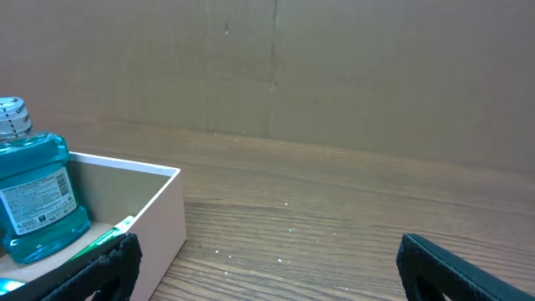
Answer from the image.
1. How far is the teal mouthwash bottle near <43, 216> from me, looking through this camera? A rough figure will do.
28 centimetres
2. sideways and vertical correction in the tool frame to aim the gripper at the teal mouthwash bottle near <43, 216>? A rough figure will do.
left by 24 centimetres, down by 11 centimetres
